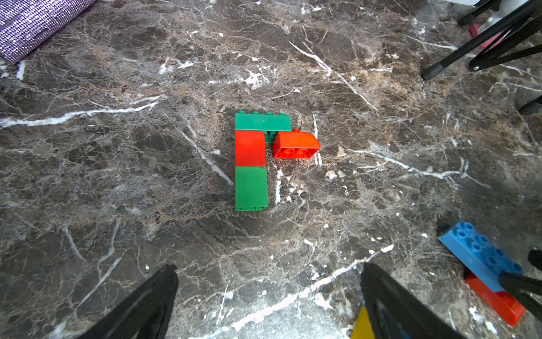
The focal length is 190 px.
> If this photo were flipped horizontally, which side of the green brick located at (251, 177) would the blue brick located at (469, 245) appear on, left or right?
left
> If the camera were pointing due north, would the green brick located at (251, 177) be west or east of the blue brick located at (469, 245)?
west
